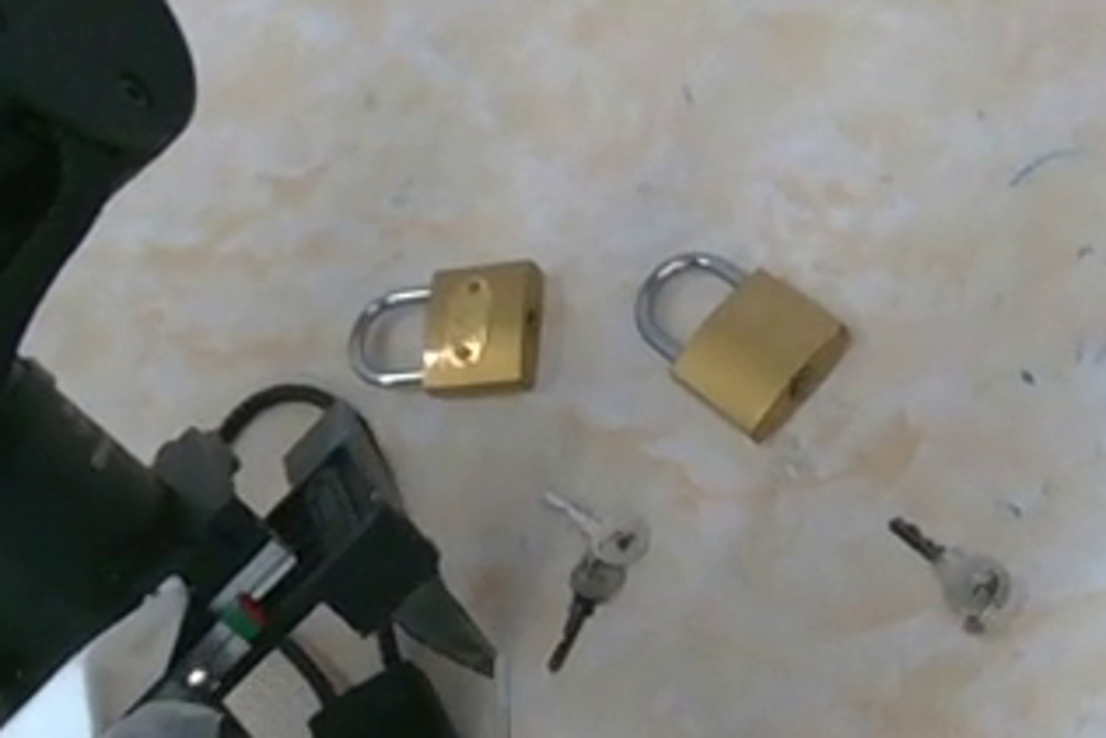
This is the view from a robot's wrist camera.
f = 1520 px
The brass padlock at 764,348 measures 0.035 m across.
